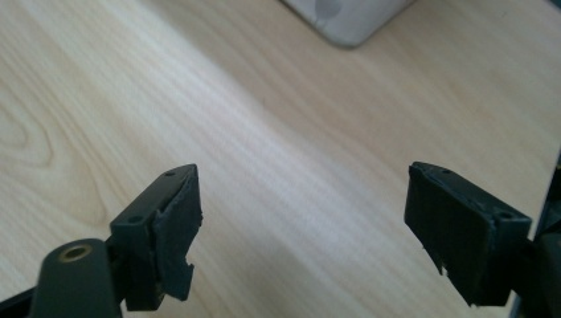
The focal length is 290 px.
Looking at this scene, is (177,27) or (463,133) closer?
(177,27)

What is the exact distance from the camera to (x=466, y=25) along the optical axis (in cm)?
26.6

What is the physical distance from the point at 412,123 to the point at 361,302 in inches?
4.73

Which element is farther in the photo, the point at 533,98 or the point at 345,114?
the point at 533,98

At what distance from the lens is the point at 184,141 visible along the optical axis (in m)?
0.146

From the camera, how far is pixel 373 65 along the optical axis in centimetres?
20.8

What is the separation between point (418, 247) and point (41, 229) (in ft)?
0.590

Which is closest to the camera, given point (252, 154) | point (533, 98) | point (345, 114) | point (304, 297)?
point (304, 297)

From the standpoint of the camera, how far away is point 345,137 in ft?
0.575

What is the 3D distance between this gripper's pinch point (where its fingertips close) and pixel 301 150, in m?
0.052

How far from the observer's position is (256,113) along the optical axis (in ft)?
0.539

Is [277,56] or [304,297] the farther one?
[277,56]

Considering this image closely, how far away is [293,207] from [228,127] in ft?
0.179

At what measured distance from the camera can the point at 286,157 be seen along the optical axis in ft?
0.520

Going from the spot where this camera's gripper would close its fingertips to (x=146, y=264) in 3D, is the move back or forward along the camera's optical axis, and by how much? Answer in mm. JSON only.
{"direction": "back", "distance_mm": 49}

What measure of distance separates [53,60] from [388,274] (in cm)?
20.2

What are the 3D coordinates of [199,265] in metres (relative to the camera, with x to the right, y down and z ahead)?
(-0.035, 0.047, 0.126)

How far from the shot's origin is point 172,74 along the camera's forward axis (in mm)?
159

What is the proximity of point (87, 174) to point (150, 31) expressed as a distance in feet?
0.297

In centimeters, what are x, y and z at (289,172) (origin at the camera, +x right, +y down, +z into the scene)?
(0.5, 0.8, 15.5)

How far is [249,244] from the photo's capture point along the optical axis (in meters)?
0.135

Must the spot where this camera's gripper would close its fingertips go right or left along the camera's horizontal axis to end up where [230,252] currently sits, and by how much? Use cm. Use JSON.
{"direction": "left", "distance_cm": 3.1}

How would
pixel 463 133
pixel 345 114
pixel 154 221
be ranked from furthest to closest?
pixel 463 133 → pixel 345 114 → pixel 154 221

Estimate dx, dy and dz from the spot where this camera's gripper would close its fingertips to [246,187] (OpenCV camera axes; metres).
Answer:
(-0.026, 0.008, 0.033)

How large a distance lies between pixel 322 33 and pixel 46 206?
18.7cm

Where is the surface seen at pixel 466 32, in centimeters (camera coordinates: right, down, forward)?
(17.1, -11.6, 26.2)

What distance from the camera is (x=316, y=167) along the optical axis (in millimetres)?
161
